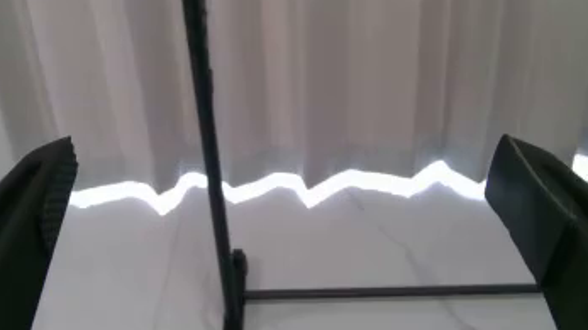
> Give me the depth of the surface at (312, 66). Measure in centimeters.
129.9 cm
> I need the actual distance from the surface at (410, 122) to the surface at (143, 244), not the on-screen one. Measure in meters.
0.708 m
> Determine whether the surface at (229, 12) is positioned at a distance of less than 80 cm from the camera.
no
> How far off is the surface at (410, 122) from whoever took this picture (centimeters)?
139.5 cm
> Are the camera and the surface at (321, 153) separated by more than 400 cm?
no
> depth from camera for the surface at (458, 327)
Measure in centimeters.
103.3 cm
